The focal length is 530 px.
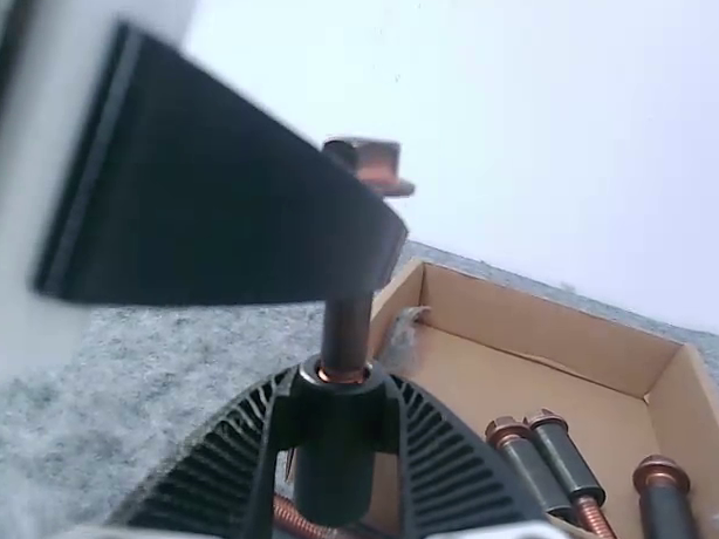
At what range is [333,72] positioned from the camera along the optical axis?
0.451m

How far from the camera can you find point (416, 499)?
0.083 m

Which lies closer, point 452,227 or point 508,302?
point 508,302

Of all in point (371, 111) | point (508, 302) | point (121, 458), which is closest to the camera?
point (121, 458)

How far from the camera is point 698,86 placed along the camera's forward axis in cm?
35.8

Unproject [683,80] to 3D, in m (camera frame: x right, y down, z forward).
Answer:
(0.220, -0.128, 0.360)

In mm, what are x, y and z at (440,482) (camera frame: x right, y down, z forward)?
(13, 35, 87)

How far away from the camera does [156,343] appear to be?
0.290 meters

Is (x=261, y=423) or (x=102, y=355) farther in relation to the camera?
(x=102, y=355)

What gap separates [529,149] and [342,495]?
1.174ft

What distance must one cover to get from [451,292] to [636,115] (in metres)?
0.192

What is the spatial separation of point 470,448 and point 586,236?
370 mm

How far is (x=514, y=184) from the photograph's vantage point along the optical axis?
43.0cm

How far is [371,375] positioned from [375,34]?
375 mm

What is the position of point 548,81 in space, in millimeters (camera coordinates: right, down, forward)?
(140, -139, 393)

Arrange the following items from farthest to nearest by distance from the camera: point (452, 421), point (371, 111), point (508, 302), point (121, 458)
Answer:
point (371, 111)
point (508, 302)
point (121, 458)
point (452, 421)

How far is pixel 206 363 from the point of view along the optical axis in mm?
284

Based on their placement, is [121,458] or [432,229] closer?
[121,458]

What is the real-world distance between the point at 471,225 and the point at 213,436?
0.383 m

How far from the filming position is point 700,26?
1.132ft

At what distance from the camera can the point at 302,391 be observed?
0.378 feet

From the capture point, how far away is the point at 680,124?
371mm

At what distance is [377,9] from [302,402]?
385 mm
